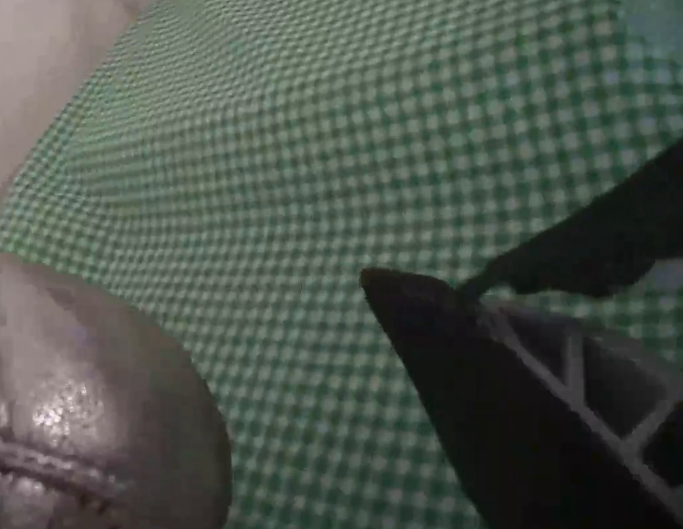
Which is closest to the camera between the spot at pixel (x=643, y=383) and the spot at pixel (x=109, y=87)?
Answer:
spot at pixel (x=643, y=383)
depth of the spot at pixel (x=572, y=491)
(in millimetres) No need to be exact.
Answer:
82
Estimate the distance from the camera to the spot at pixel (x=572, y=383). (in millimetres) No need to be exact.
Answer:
87
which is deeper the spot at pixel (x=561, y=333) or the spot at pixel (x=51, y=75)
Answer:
spot at pixel (x=51, y=75)
